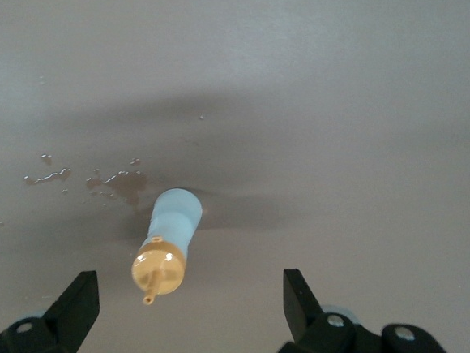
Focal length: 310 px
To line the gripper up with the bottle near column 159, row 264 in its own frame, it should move 0.042 m to the left and 0.063 m down.
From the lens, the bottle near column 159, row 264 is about 0.315 m away.
